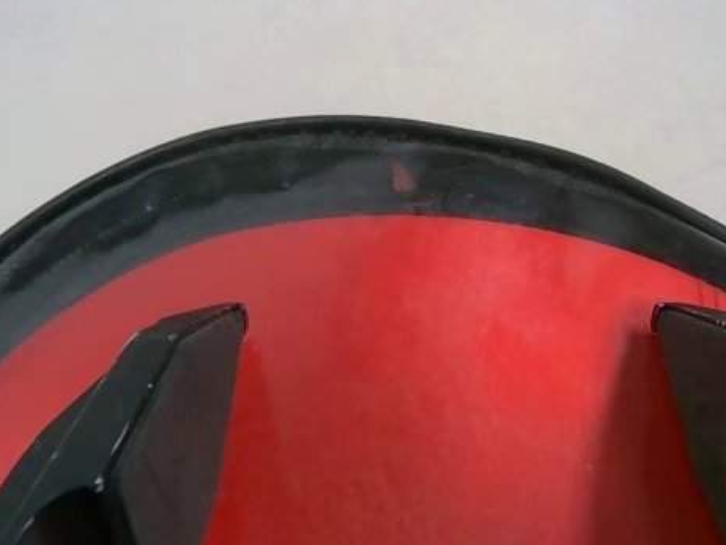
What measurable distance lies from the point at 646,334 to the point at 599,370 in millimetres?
11

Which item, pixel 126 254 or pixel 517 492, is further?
pixel 126 254

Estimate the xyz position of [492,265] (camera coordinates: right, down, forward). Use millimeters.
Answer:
(23, -1, 112)

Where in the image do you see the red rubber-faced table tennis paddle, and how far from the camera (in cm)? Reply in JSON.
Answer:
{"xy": [416, 366], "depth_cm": 10.5}

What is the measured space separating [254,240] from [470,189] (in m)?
0.043

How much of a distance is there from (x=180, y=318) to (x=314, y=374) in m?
0.024

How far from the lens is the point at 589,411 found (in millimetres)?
98

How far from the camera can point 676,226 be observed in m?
0.110

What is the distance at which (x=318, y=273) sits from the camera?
115 millimetres

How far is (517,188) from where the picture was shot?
0.389 feet

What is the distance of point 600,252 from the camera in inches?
4.37

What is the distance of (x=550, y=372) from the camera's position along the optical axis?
0.101m

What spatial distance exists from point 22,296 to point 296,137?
60 millimetres

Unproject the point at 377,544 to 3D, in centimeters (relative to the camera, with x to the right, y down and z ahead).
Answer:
(0.2, 4.0, 9.2)

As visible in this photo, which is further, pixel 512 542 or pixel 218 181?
pixel 218 181

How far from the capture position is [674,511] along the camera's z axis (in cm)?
8.8

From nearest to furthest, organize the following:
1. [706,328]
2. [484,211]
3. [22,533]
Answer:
1. [22,533]
2. [706,328]
3. [484,211]

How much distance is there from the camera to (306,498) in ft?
0.312
